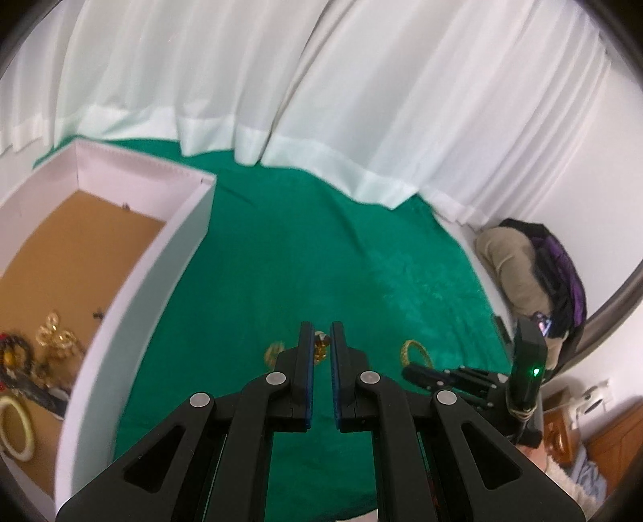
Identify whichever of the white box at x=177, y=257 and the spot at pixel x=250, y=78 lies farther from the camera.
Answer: The spot at pixel x=250, y=78.
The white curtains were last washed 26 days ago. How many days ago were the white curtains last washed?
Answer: The white curtains were last washed 26 days ago.
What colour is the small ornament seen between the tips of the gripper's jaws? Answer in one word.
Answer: Gold
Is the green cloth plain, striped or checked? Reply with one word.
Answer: Plain
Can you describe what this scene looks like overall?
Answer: A green cloth covers a surface in front of long pale curtains, with an open box holding bangle-like and other ornamental items on the left. The black jaws of a gripper reach in from the bottom, and another dark mechanical device with a small green light is on the right. A person seems to be sitting in the background near the right edge.
